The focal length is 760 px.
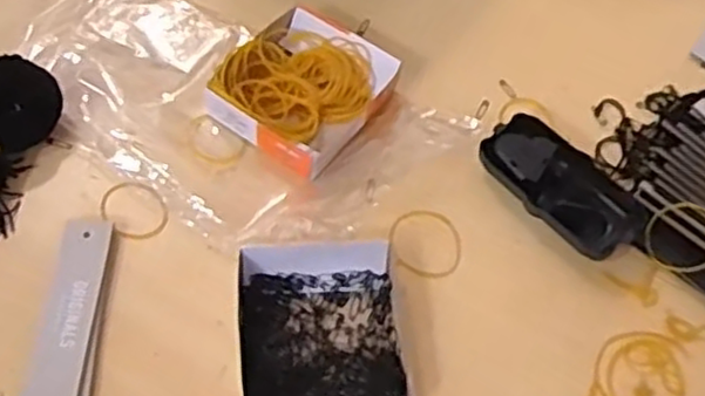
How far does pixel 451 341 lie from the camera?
1.580 ft

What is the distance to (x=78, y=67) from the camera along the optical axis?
551 millimetres

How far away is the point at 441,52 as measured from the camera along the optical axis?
60.6 cm

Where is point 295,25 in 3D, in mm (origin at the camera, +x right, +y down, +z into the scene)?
(-44, -133, 575)

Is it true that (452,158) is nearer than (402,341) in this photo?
No

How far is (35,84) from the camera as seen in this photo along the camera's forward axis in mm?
509

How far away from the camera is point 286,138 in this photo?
21.20 inches

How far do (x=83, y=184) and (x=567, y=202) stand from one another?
0.326m

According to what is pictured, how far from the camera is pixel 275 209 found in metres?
0.515

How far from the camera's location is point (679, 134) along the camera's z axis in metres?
0.545

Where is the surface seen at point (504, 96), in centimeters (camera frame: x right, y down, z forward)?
(11.4, -7.7, 58.0)

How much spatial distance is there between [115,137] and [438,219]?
0.774ft

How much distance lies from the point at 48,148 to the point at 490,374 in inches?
13.26

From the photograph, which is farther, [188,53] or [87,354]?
[188,53]

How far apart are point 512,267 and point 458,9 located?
234 mm

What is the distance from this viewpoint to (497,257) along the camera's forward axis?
0.514 m

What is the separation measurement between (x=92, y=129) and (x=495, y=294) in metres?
0.303

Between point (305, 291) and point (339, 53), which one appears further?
point (339, 53)

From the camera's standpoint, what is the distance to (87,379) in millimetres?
444

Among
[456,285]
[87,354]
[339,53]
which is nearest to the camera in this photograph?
[87,354]

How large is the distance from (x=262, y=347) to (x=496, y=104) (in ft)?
0.837

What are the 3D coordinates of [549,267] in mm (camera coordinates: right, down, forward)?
(129, 46, 513)

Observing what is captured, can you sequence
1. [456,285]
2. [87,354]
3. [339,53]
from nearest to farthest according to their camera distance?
[87,354] → [456,285] → [339,53]
